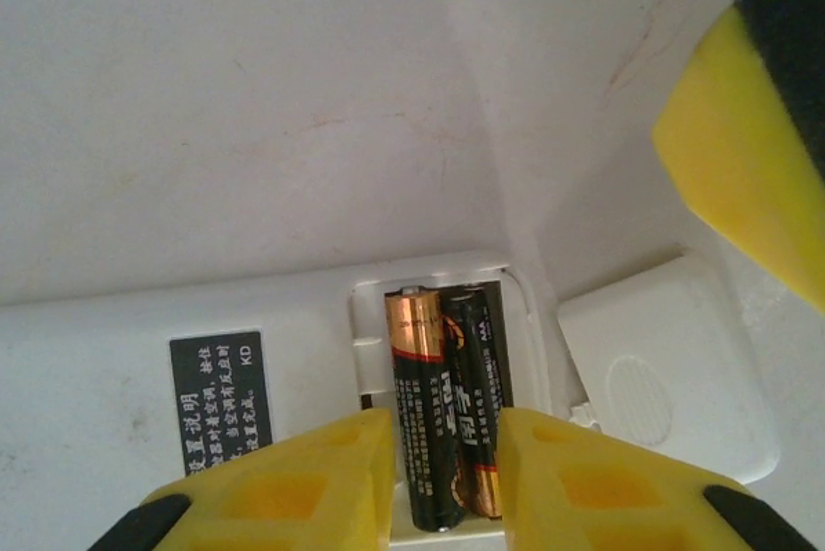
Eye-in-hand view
The horizontal offset in the image from the tool tip to the remote control near x=91, y=373 is 7 cm to the left.
The gripper's remaining advance to be level with the remote control near x=91, y=373 is 1 cm.
The separation between the fingertips and the batteries near x=447, y=387 measures 1 cm.
The forward offset of the loose white cover near x=667, y=366 from the gripper's fingertips along the gripper's axis is 2 cm.
